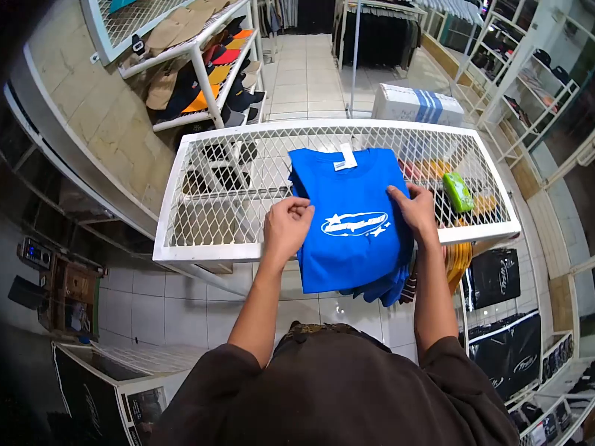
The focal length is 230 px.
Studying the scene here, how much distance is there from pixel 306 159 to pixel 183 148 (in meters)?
0.38

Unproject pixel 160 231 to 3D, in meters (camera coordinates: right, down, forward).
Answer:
(-0.347, 0.021, 0.503)

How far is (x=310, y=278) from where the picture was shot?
0.44 metres

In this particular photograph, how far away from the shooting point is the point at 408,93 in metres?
1.22

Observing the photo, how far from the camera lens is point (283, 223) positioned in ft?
1.26

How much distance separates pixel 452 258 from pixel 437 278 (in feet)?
1.31

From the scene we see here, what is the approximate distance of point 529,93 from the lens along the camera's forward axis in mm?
1118

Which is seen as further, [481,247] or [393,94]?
[393,94]

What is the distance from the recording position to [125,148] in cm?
55.2

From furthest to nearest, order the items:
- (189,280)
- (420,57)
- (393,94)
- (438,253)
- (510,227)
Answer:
(420,57) > (189,280) > (393,94) > (510,227) > (438,253)

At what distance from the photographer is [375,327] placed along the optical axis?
1.28m

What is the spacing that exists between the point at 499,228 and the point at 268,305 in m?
0.59

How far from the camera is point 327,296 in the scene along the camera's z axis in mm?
1392

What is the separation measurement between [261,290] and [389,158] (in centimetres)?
40.6

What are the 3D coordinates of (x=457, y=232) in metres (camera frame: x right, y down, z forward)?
(0.373, 0.023, 0.441)

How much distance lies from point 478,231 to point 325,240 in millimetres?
386

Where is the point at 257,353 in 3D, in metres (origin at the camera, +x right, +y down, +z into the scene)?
(-0.077, 0.230, 0.354)

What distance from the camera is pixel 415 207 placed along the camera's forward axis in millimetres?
381

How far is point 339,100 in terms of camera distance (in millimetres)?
2135

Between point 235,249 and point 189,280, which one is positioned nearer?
point 235,249

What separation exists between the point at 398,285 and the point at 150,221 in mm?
867

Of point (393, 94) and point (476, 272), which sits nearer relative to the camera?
point (476, 272)

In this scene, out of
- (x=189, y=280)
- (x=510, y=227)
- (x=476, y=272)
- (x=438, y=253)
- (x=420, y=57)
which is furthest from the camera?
(x=420, y=57)
